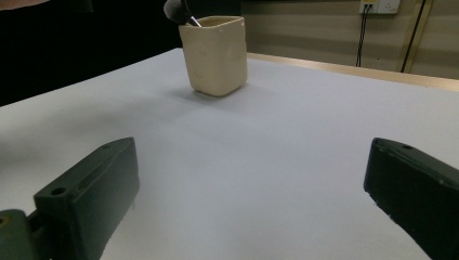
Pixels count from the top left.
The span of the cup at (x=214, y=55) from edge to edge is 9.6 cm.
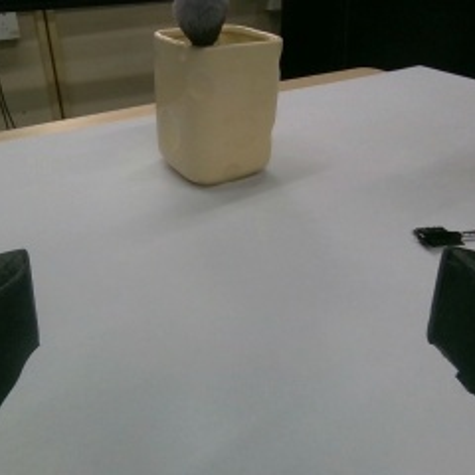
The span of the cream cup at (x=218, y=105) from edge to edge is 9.4 cm.
